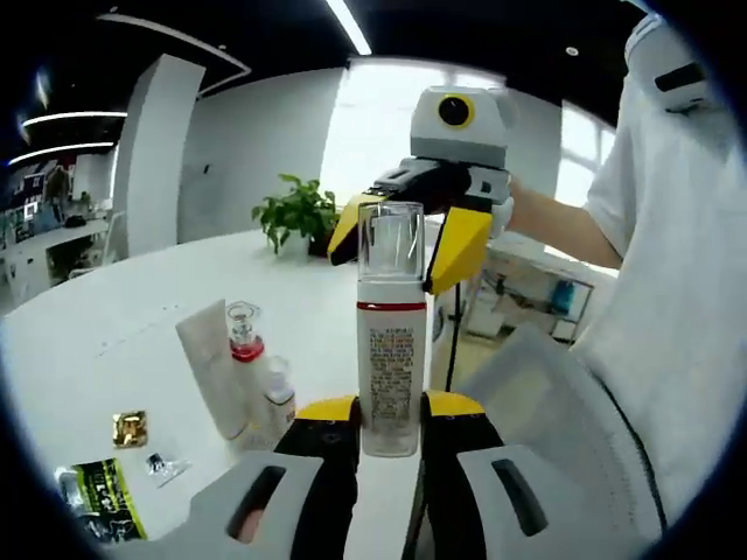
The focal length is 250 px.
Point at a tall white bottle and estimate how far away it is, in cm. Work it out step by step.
Position in the image: (390, 226)
Endpoints: (357, 329), (425, 329)
Apparent size = 425 − 357 = 68 px
Real size ≈ 2.5 cm
Depth = focal length × real size / apparent size = 250 × 2.5 / 68 = 9.2 cm
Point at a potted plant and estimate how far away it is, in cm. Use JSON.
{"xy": [305, 212], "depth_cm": 92.1}
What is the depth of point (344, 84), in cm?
205.7
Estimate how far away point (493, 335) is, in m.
2.144
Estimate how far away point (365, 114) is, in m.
2.135
